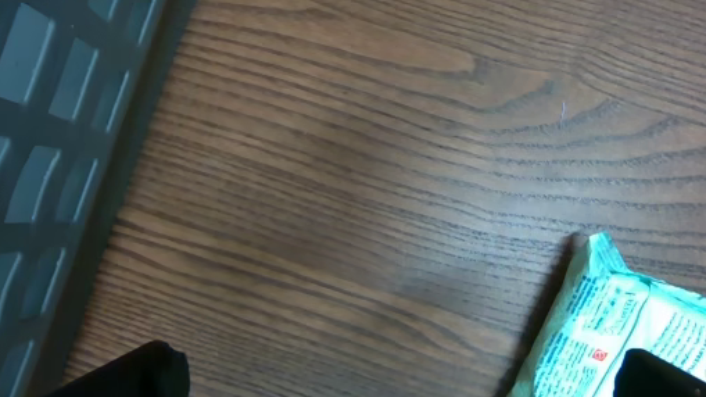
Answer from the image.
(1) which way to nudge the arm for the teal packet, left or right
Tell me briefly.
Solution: Right, no doubt.
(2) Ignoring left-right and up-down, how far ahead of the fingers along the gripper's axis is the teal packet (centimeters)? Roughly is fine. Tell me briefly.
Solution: Approx. 8 centimeters.
